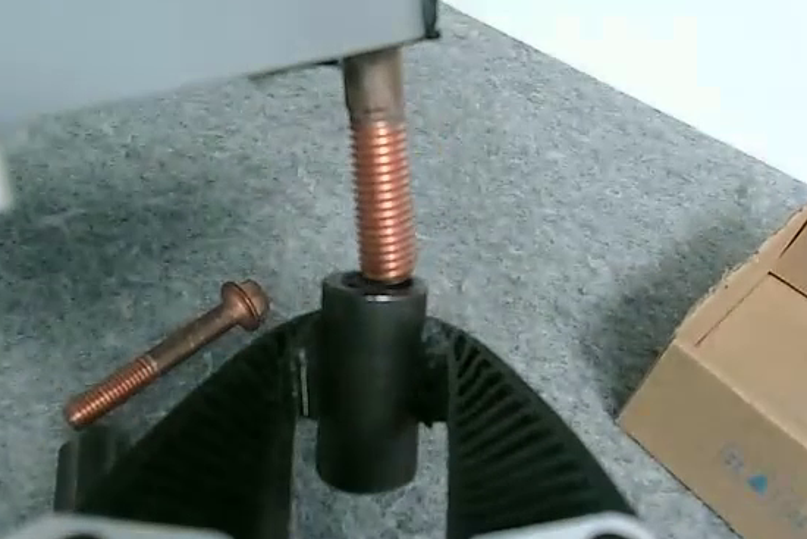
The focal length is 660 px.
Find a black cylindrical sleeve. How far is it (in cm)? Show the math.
Pixel: (366, 366)
Opposite edges: (360, 493), (374, 286)
Apparent size = sqrt((374 - 360)**2 + (493 - 286)**2) = 207 px
Actual size ~ 3.6 cm
Distance from the camera = focal length * actual size / apparent size = 660 * 3.6 / 207 = 11.5 cm
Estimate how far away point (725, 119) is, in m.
0.450
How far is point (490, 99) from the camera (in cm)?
43.1
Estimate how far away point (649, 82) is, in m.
0.470
